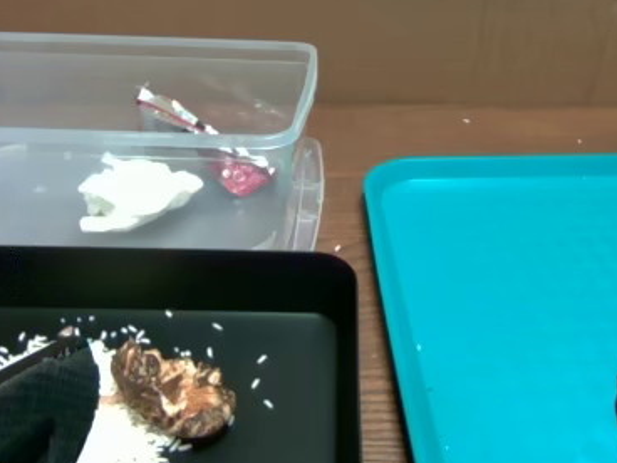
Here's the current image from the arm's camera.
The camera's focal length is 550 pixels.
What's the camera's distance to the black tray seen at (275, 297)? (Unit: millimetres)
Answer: 325 millimetres
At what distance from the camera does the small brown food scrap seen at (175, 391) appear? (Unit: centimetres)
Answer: 25.0 centimetres
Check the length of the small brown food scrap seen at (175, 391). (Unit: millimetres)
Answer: 59 millimetres
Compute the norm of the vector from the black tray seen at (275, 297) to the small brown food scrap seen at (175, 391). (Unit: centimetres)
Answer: 8.7 centimetres
